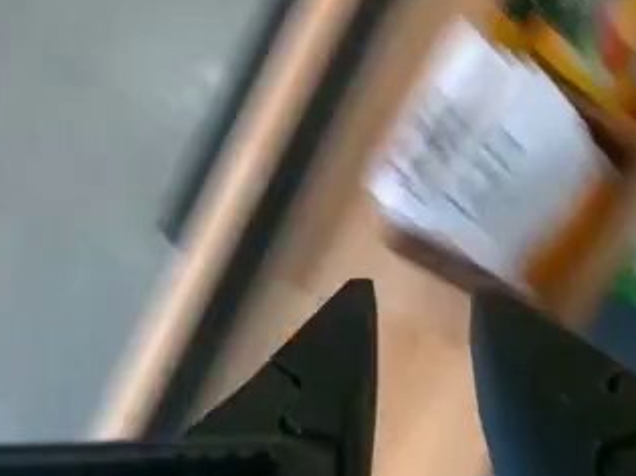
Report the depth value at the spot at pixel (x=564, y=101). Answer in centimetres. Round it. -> It's roughly 23 cm from the lens.
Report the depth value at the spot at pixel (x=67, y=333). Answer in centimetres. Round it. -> It's roughly 127 cm from the lens.
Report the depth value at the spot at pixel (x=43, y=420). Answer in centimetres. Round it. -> It's roughly 128 cm from the lens.
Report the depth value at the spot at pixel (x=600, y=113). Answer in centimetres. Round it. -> It's roughly 24 cm from the lens.
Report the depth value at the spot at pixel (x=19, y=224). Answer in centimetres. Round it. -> It's roughly 131 cm from the lens.
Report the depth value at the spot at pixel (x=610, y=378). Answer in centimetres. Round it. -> It's roughly 7 cm from the lens.
